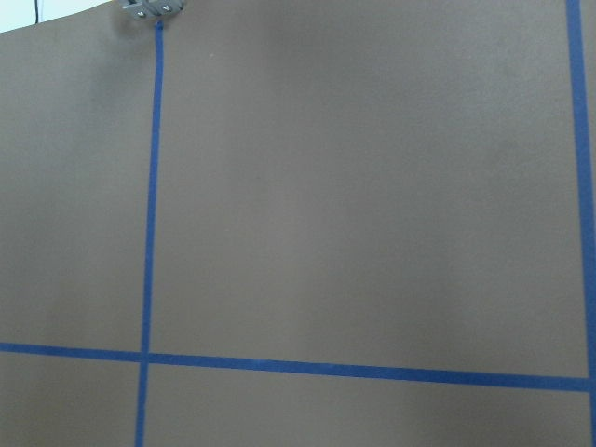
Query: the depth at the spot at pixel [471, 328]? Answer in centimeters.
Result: Roughly 33.7 cm from the viewpoint.
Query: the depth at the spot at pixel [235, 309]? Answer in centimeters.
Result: Roughly 38.6 cm from the viewpoint.
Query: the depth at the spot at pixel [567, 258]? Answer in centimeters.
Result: Roughly 32.8 cm from the viewpoint.
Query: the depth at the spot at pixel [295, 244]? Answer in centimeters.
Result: Roughly 38.2 cm from the viewpoint.
